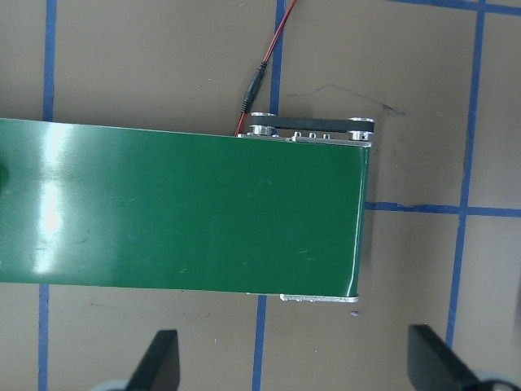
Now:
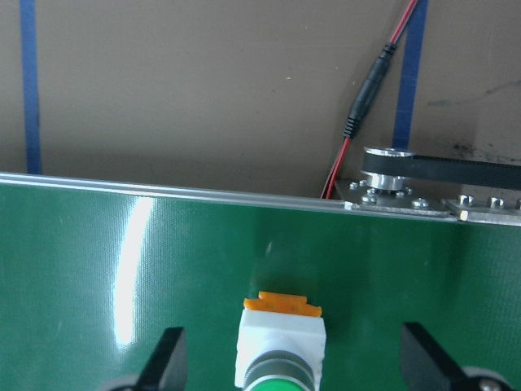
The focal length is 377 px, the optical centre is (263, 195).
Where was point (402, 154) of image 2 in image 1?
[269, 114]
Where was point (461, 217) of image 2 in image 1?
[292, 139]
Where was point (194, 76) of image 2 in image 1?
[154, 76]
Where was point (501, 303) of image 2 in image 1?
[317, 184]
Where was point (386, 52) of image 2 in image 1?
[261, 66]
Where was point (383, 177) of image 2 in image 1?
[260, 127]
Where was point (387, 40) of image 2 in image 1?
[262, 60]
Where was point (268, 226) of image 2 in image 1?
[198, 146]
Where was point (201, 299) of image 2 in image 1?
[161, 189]
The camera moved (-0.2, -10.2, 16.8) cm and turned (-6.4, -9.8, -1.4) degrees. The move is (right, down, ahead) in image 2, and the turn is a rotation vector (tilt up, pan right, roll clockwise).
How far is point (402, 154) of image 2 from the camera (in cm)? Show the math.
Same point in image 1: (269, 114)
Lens distortion: small
Corrected for the turn = (269, 114) rotated by (6.4, 9.8, 1.4) degrees = (338, 68)
Parallax in y = 68 - 154 = -86 px
Pixels from centre = 68 - 195 = -127 px
Depth = (focal length × move down - pixels from centre × move ahead) / parallax = (377 × (-10.2) - (-127) × 16.8) / (-86) = (-3845.4 - (-2133.6)) / (-86) = -1711.8 / (-86) = 19.9 cm
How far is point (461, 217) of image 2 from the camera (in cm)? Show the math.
Same point in image 1: (292, 139)
Lens distortion: small
Corrected for the turn = (292, 139) rotated by (6.4, 9.8, 1.4) degrees = (362, 94)
Parallax in y = 94 - 217 = -123 px
Pixels from centre = 94 - 195 = -101 px
Depth = (focal length × move down - pixels from centre × move ahead) / parallax = (377 × (-10.2) - (-101) × 16.8) / (-123) = (-3845.4 - (-1696.8)) / (-123) = -2148.6 / (-123) = 17.5 cm
